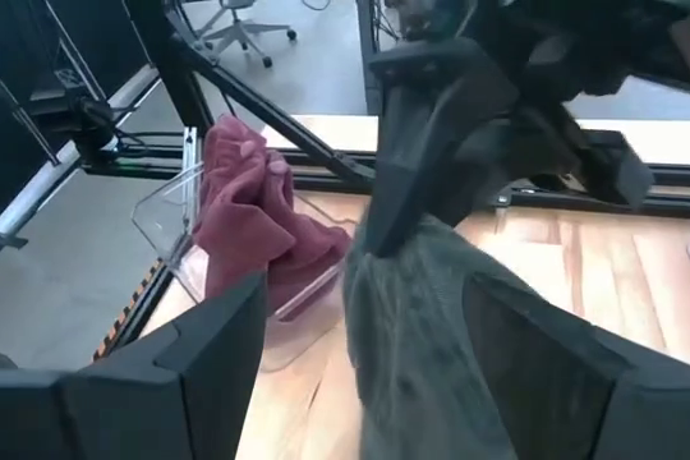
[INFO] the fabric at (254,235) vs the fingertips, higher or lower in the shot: higher
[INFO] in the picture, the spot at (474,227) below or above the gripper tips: above
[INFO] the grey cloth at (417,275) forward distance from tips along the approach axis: 44 millimeters
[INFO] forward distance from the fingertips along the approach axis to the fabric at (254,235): 241 millimeters
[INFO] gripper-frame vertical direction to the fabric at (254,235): down
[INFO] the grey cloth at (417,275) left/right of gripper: right
